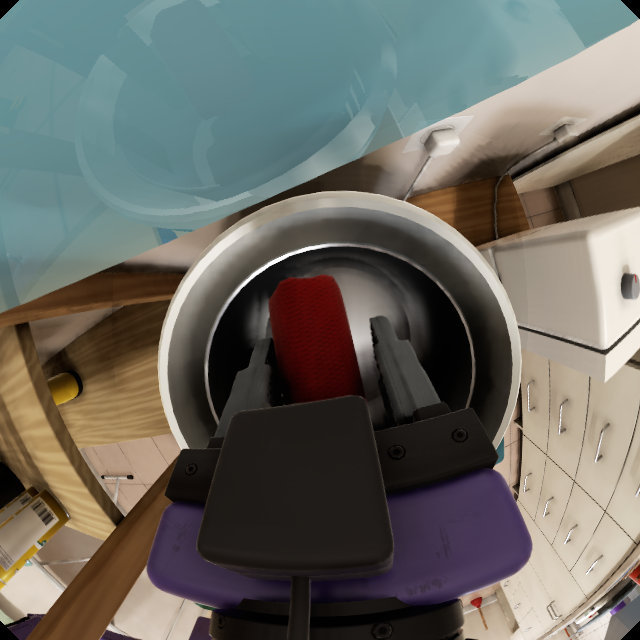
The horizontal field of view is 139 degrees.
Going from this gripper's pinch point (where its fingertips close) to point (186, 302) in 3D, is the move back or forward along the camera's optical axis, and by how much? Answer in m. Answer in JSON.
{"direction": "forward", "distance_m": 0.044}

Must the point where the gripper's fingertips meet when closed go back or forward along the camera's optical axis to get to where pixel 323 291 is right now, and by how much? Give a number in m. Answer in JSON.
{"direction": "back", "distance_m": 0.031}

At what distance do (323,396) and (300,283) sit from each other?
0.176 feet

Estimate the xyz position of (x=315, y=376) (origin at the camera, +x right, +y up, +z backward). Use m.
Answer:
(-0.002, -0.024, -0.113)

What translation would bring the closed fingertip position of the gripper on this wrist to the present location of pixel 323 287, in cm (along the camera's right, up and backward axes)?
(-0.1, 3.2, 3.1)

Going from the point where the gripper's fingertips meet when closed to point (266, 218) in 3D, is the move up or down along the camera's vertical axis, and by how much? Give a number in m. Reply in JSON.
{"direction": "up", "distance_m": 0.087}

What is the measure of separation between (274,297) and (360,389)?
0.062 meters

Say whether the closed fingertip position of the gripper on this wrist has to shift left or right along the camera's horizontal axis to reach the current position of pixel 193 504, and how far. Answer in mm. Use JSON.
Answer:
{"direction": "left", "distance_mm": 38}

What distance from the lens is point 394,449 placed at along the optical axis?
0.061 m

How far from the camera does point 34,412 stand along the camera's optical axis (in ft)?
0.462

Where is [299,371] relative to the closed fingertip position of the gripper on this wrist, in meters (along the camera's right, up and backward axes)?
(-0.012, -0.006, 0.043)

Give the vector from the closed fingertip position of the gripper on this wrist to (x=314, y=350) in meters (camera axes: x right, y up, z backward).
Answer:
(-0.005, 0.003, 0.041)

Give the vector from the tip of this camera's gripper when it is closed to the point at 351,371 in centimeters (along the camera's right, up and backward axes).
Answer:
(1.2, -0.7, 3.9)

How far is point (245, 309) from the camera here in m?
0.284

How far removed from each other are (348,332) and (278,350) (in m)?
0.036

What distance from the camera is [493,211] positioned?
499 mm

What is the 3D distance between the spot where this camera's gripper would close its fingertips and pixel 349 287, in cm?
27.1

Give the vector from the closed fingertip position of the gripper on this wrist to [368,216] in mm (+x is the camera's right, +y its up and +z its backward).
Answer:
(37, 101, -47)

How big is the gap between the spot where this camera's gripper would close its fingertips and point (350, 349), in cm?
3.6

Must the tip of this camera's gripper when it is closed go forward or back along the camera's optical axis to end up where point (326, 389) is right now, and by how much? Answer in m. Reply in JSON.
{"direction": "back", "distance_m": 0.046}
